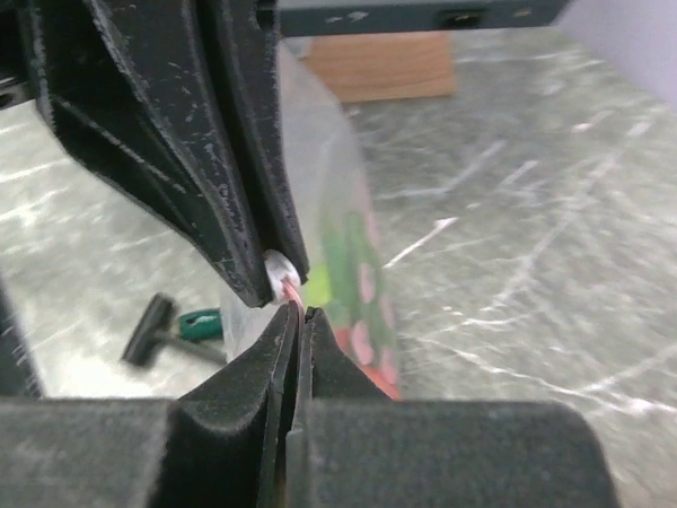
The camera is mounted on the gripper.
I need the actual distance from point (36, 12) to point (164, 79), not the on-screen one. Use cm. 3.0
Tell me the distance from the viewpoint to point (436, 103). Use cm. 57.4
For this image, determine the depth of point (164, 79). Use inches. 4.0
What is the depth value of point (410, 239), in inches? 19.7
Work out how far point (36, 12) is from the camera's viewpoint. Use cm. 10.0
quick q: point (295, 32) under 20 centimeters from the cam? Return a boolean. False
